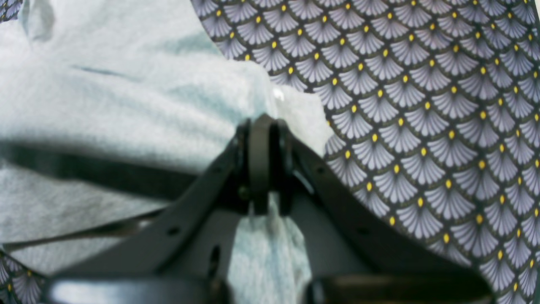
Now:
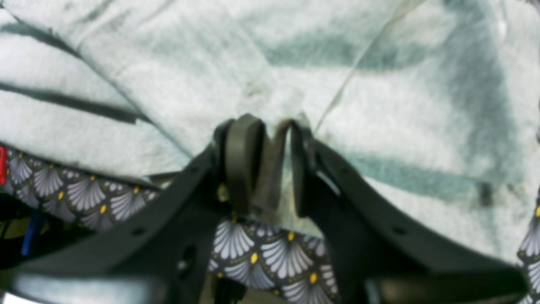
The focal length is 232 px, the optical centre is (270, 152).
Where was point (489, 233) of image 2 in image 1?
[280, 285]
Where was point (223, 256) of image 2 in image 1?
out of view
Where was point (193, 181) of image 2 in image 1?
on the gripper
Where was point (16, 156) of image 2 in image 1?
out of view
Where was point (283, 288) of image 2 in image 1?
out of view
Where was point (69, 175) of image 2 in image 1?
out of view
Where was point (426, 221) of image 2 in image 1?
[236, 278]
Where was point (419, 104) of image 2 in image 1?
hidden
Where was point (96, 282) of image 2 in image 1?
on the gripper
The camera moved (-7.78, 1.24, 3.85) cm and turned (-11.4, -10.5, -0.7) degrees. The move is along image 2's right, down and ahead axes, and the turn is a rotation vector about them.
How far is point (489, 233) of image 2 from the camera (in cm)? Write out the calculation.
In image 1: (280, 285)
Lens distortion: small
With the camera's turn undone = (280, 285) rotated by (11.4, 10.5, 0.7) degrees = (319, 232)
Parallax in x = 319 - 489 = -170 px
Pixels from centre = 319 - 270 = 49 px
Depth = (focal length · move right - pixels from centre · move ahead) / parallax = (232 · (-7.78) - 49 · 3.85) / (-170) = (-1804.96 - 188.65) / (-170) = -1993.61 / (-170) = 11.7 cm
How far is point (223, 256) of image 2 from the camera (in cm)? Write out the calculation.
In image 1: out of view, so can't triangulate
Depth by eye ≈ 14.6 cm
